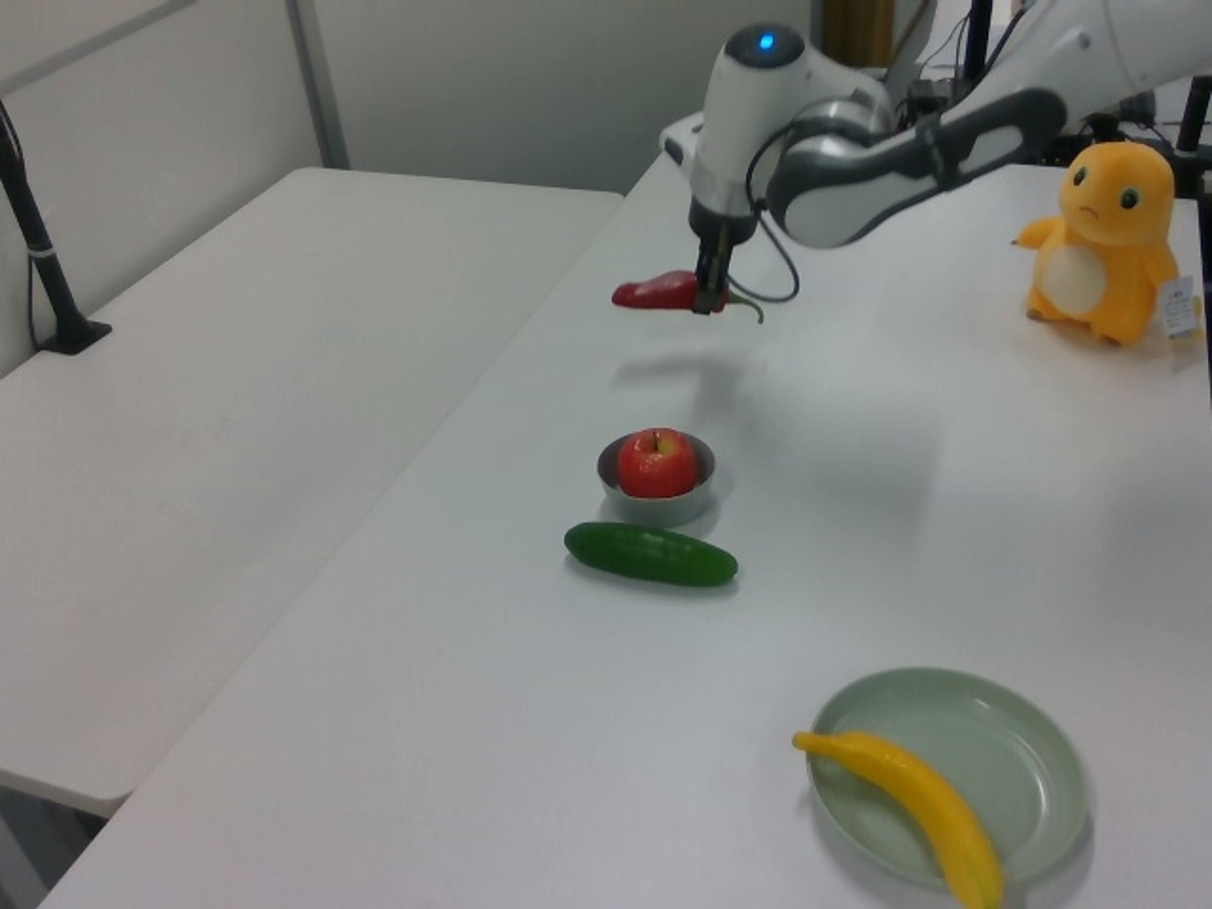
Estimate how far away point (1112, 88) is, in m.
0.928
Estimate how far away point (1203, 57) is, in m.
0.889
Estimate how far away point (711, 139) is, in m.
1.107
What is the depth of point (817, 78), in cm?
104.3
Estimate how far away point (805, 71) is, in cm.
103.7
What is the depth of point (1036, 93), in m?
0.923
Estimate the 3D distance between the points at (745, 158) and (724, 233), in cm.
11.0
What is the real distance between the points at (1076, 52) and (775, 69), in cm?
25.0
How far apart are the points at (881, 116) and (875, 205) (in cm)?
10.8
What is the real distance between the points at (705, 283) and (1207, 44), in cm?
51.3
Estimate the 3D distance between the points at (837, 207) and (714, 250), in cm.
22.7
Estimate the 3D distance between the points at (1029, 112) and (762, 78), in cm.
23.2
